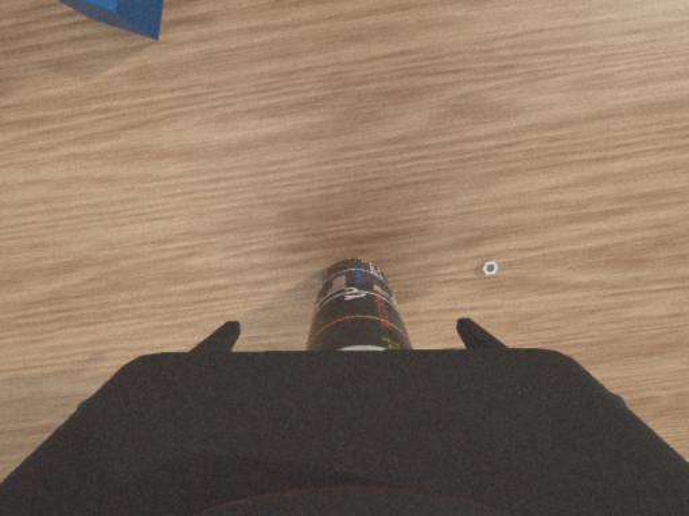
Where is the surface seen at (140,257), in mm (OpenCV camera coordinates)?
(-150, -1, 254)

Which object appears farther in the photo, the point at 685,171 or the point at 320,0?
the point at 685,171

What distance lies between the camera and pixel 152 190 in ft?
0.792

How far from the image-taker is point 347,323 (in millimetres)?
149

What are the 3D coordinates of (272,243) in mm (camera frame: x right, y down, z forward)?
(-52, -10, 252)

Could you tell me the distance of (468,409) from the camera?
4.9 cm

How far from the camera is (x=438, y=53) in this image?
220mm

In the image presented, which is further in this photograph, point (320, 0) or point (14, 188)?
point (14, 188)

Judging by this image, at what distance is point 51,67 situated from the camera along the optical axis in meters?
0.221

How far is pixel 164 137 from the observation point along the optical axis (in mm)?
233

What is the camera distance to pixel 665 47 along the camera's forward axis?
8.62 inches

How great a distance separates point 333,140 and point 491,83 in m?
0.109

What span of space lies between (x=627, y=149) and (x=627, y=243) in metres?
0.067

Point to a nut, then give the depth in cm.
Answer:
(493, 266), 25.4 cm

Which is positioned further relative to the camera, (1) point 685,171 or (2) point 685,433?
(2) point 685,433

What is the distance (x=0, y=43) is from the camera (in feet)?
0.714

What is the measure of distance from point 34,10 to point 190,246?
0.170 meters

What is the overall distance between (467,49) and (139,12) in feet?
0.640
